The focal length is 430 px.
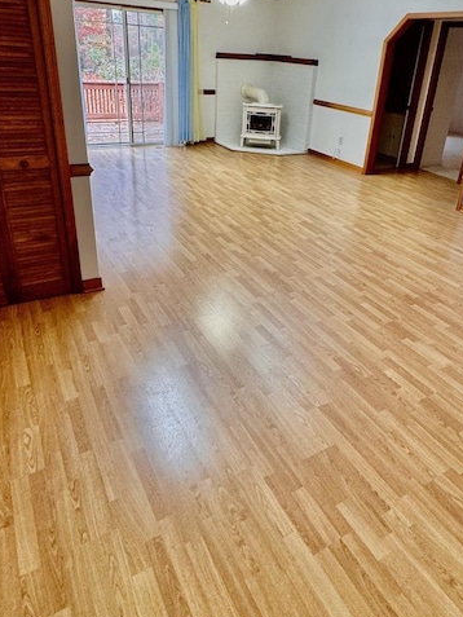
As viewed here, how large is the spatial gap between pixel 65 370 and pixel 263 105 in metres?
5.68

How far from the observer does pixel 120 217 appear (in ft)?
13.5

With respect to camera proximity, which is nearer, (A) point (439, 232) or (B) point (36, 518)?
(B) point (36, 518)

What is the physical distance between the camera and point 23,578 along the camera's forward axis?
4.93 feet

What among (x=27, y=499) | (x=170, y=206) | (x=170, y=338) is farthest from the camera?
(x=170, y=206)

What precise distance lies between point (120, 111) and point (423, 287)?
5.65 m

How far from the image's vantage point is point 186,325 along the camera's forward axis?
2.66 meters

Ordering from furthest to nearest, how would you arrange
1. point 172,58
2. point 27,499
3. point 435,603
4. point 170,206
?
point 172,58, point 170,206, point 27,499, point 435,603

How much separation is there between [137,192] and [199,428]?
3.47m

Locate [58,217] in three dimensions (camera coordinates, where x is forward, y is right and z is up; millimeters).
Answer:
(2676, -1048, 587)

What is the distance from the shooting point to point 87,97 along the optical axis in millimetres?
6739

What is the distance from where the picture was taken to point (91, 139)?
6938 mm

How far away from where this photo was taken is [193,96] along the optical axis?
6542 millimetres

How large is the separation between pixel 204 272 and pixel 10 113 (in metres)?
1.58

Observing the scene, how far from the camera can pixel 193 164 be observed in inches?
233

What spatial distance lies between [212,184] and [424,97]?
11.3 ft

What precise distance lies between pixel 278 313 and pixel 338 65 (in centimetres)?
478

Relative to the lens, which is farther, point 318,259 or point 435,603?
point 318,259

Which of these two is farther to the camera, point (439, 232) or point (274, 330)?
point (439, 232)

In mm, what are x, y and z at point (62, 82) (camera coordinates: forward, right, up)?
(2304, -932, 1277)

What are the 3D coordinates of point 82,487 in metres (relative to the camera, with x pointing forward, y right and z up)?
(1.76, -0.54, -0.63)

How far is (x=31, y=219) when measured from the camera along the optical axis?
8.58 feet

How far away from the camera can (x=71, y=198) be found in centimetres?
263
